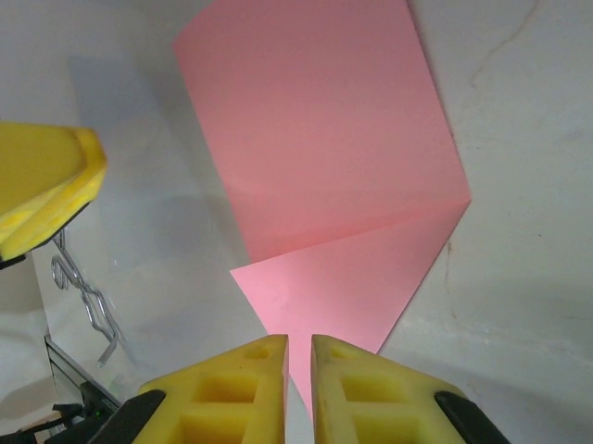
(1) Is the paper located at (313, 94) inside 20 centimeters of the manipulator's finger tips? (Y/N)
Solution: Y
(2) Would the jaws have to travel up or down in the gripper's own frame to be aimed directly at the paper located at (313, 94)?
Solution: up
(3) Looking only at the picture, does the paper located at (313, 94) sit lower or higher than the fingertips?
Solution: higher
